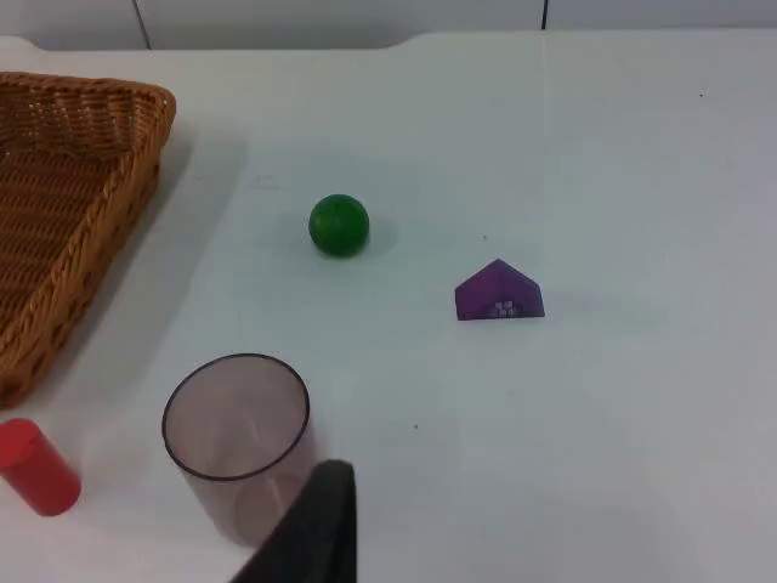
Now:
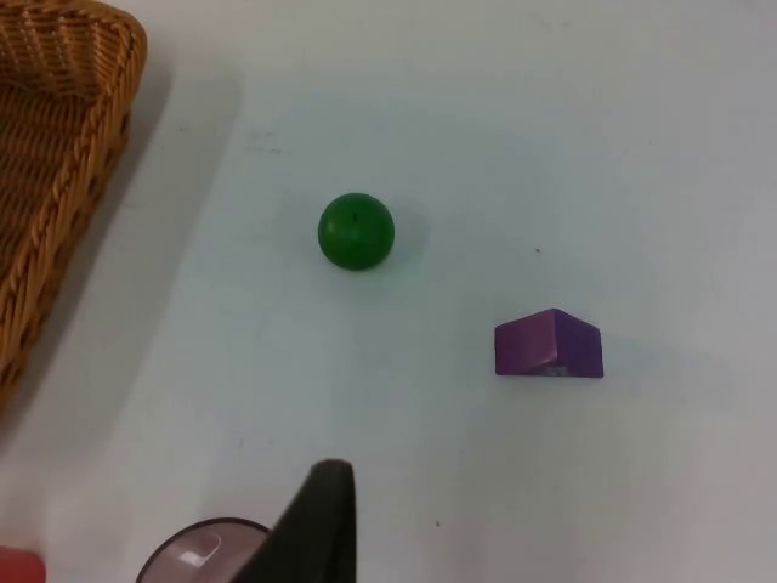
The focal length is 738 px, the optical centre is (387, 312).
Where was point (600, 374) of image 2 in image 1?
[542, 314]
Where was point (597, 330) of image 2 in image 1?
[537, 285]
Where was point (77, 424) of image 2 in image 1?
[112, 378]
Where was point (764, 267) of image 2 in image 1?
[666, 236]
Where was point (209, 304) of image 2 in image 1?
[221, 290]
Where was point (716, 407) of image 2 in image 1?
[638, 330]
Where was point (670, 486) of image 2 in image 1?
[606, 386]
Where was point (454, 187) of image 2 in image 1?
[416, 202]
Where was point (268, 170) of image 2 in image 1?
[268, 201]
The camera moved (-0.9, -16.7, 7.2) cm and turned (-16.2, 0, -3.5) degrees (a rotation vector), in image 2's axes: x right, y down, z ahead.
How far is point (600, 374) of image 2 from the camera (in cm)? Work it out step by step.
Same point in image 1: (542, 314)
Lens distortion: small
Without the rotation = (542, 314) rotated by (16.2, 0, 3.5) degrees = (554, 110)
Parallax in y = 110 − 374 = -264 px
Pixels from centre = 110 − 312 = -202 px
Depth = (focal length × move down − pixels from centre × move ahead) ÷ parallax = (738 × (-16.7) − (-202) × 7.2) ÷ (-264) = (-12324.6 − (-1454.4)) ÷ (-264) = -10870.2 ÷ (-264) = 41.2 cm
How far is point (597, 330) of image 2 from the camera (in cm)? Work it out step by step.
Same point in image 1: (537, 285)
Lens distortion: small
Without the rotation = (537, 285) rotated by (16.2, 0, 3.5) degrees = (553, 78)
Parallax in y = 78 − 330 = -252 px
Pixels from centre = 78 − 312 = -234 px
Depth = (focal length × move down − pixels from centre × move ahead) ÷ parallax = (738 × (-16.7) − (-234) × 7.2) ÷ (-252) = (-12324.6 − (-1684.8)) ÷ (-252) = -10639.8 ÷ (-252) = 42.2 cm
